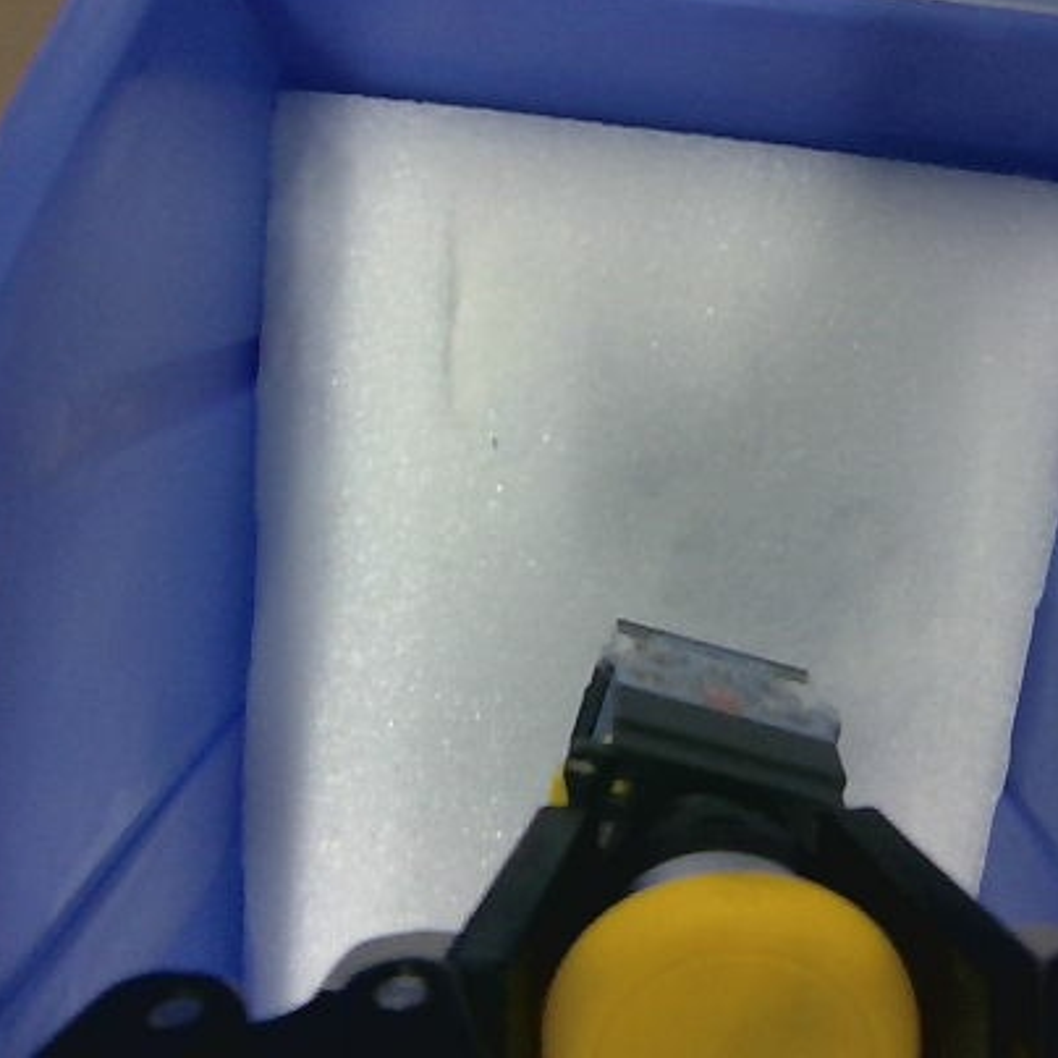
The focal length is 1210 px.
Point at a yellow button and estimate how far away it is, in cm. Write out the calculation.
Position in the image: (711, 965)
Endpoints: (561, 965), (902, 965)
Apparent size = 902 - 561 = 341 px
True size ≈ 3.4 cm
Distance from the camera = focal length * true size / apparent size = 1210 * 3.4 / 341 = 12.1 cm
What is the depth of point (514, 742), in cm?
26.6
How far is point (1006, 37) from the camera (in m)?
0.211
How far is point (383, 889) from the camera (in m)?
0.272
